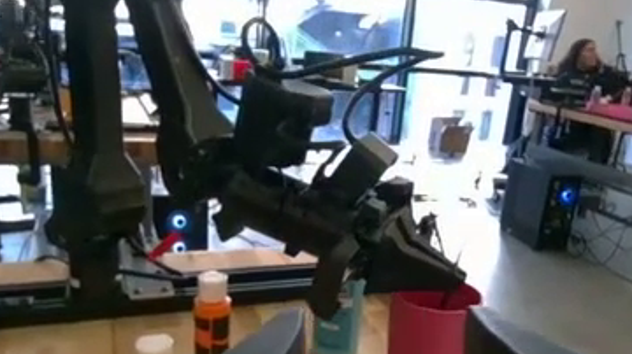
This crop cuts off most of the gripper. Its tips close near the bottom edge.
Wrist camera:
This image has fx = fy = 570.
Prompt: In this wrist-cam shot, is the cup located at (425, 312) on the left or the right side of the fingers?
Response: right

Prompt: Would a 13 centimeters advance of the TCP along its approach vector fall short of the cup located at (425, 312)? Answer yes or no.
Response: yes

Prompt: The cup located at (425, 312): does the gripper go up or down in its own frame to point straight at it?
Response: down

